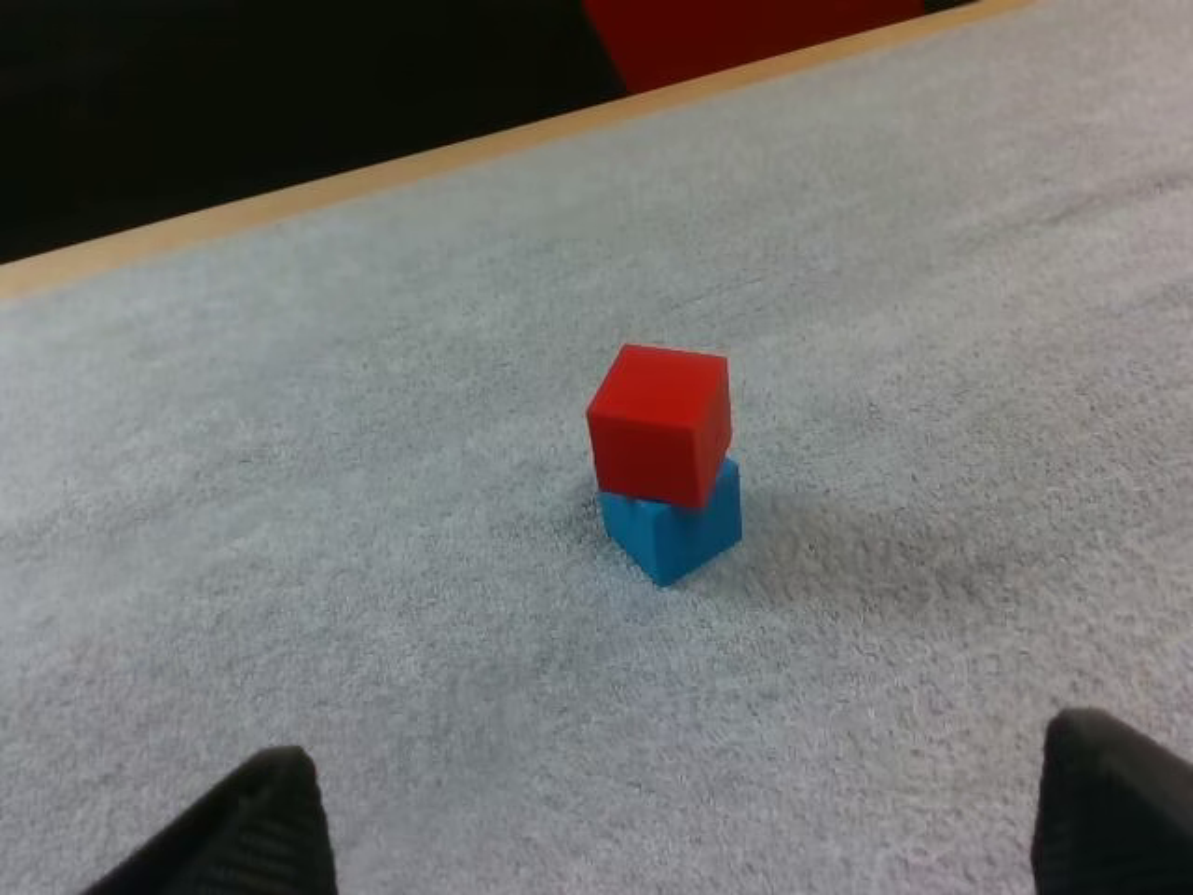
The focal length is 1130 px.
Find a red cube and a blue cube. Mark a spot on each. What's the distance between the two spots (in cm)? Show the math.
Red cube: at (660, 429), depth: about 37.9 cm
Blue cube: at (668, 539), depth: about 41.3 cm
Difference in the image plane: about 3.9 cm
Depth difference = 41.3 - 37.9 = 3.4 cm
Distance = sqrt(difference in the image plane^2 + depth difference^2) = sqrt(3.9^2 + 3.4^2) = 5.2 cm
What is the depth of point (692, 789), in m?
0.36
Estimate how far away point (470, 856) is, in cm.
35.3
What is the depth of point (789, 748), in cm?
37.0
